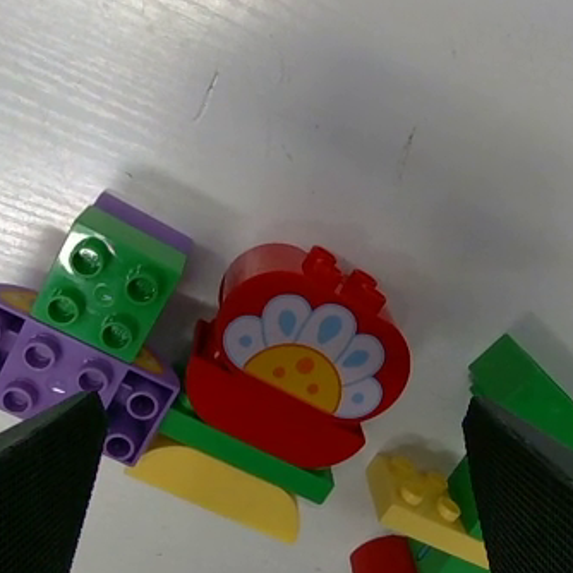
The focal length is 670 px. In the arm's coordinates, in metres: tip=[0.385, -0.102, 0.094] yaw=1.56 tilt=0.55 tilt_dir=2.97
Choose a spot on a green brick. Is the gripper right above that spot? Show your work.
Green brick: pixel (182, 426)
Where the gripper would land: (272, 325)
Offset right in the image ~ -0.028 m
Offset up in the image ~ -0.033 m
Image right, in the arm's axes = (cos(yaw), sin(yaw)) = (cos(1.56), sin(1.56)) = (0.011, 1.000)
Image up, in the arm's axes = (-sin(yaw), cos(yaw)) = (-1.000, 0.011)
Move = offset right * image right + offset up * image up = -0.028 * (0.011, 1.000) + (-0.033) * (-1.000, 0.011) = (0.033, -0.028) m
Target = tip + move = (0.385, -0.102) + (0.033, -0.028) = (0.418, -0.130) m
Length of the move = sqrt(0.033**2 + (-0.028)**2) = 0.043 m
Lined up (within 0.02 m)? 0.043 >= 0.02, so no
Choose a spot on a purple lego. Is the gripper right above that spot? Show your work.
Purple lego: pixel (110, 203)
Where the gripper would land: (272, 325)
Offset right in the image ~ -0.049 m
Offset up in the image ~ 0.032 m
Image right, in the arm's axes = (cos(yaw), sin(yaw)) = (cos(1.56), sin(1.56)) = (0.011, 1.000)
Image up, in the arm's axes = (-sin(yaw), cos(yaw)) = (-1.000, 0.011)
Move = offset right * image right + offset up * image up = -0.049 * (0.011, 1.000) + 0.032 * (-1.000, 0.011) = (-0.033, -0.049) m
Target = tip + move = (0.385, -0.102) + (-0.033, -0.049) = (0.352, -0.151) m
Length of the move = sqrt((-0.033)**2 + (-0.049)**2) = 0.059 m
Lined up (within 0.02 m)? 0.059 >= 0.02, so no
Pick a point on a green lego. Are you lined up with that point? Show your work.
Green lego: pixel (110, 283)
Where the gripper would land: (272, 325)
Offset right in the image ~ -0.044 m
Offset up in the image ~ 0.016 m
Image right, in the arm's axes = (cos(yaw), sin(yaw)) = (cos(1.56), sin(1.56)) = (0.011, 1.000)
Image up, in the arm's axes = (-sin(yaw), cos(yaw)) = (-1.000, 0.011)
Move = offset right * image right + offset up * image up = -0.044 * (0.011, 1.000) + 0.016 * (-1.000, 0.011) = (-0.016, -0.044) m
Target = tip + move = (0.385, -0.102) + (-0.016, -0.044) = (0.369, -0.146) m
Length of the move = sqrt((-0.016)**2 + (-0.044)**2) = 0.047 m
Lined up (within 0.02 m)? 0.047 >= 0.02, so no
